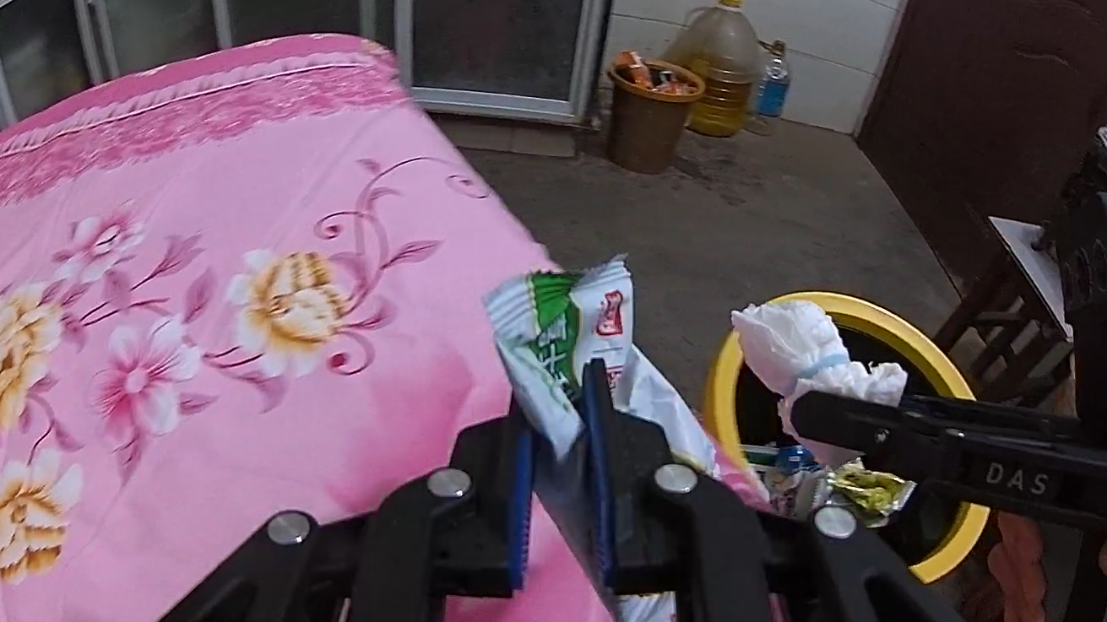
[INFO] the brown bin breadth: 0.22 metres.
[INFO] nearer to lens (the oil jug / the kitchen cabinets): The kitchen cabinets.
[INFO] the pink flowered table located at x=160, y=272 observed depth: 0.28 metres.
